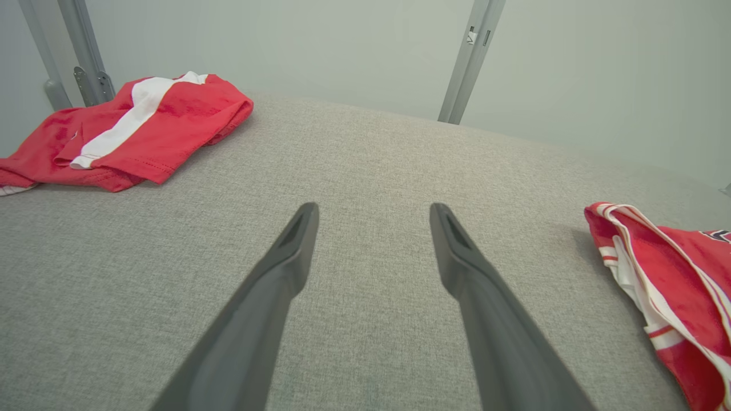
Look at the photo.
Can you tell how far the spot at pixel (x=79, y=294) is from the camera in m? Leave out the unit. Answer: 0.167
Need the farther of the spot at pixel (x=654, y=361) and the spot at pixel (x=256, y=365) from the camera. Answer: spot at pixel (x=654, y=361)
distance the spot at pixel (x=167, y=83) and the spot at pixel (x=360, y=269)
Give it in m. Leave out the unit. Answer: 0.300
Give the depth of the spot at pixel (x=167, y=83) relative to the camera. Give it in m. Leave out the unit. Answer: 0.305
Which one's further back, the spot at pixel (x=360, y=269) or the spot at pixel (x=302, y=58)? Answer: spot at pixel (x=302, y=58)
the camera and the spot at pixel (x=515, y=69) more than 0.3 metres apart? Answer: Yes
From the spot at pixel (x=515, y=69), how far is the spot at pixel (x=302, y=58) in m? Leave out the unit. Answer: 0.556
